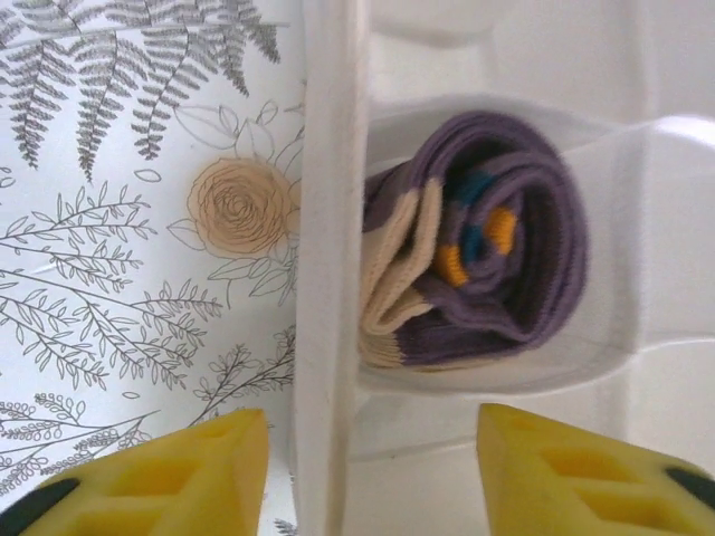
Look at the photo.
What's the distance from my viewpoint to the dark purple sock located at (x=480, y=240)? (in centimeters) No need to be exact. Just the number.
11

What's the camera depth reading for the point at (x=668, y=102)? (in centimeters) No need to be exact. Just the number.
23

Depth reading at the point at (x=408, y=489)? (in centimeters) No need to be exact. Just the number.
20

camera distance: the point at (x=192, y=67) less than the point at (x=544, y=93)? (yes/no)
Yes

